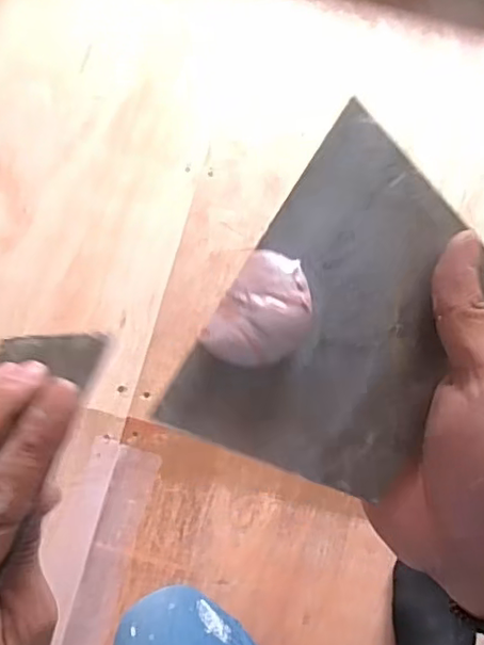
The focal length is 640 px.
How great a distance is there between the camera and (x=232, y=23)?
95.6cm

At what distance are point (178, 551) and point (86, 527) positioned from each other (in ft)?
0.381

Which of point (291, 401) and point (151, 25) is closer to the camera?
point (291, 401)

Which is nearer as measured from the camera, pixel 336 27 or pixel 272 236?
pixel 272 236

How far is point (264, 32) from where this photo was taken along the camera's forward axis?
0.951 metres

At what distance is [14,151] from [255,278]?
769mm

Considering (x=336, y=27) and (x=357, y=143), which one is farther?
(x=336, y=27)

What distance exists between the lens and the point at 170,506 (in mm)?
773

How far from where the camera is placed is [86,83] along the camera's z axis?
37.36 inches

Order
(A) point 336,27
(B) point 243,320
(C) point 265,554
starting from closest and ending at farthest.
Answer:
(B) point 243,320 < (C) point 265,554 < (A) point 336,27

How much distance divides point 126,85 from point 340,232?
0.764 metres

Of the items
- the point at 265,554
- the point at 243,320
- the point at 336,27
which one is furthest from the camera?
the point at 336,27

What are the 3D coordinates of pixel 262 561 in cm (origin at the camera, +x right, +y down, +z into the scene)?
(2.5, 29.3, 75.0)

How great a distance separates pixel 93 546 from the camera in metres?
0.764

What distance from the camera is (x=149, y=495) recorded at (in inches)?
30.62

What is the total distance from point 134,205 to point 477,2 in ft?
1.809

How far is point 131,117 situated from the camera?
927 mm

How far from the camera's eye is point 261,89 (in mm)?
926

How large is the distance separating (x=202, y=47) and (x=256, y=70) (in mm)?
84

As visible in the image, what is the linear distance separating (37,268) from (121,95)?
0.268 metres

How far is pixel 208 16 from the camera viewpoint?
3.158 feet

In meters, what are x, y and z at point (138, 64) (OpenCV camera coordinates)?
(-0.140, -0.344, 0.953)

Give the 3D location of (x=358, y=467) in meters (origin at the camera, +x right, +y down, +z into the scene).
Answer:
(0.048, 0.061, 0.257)
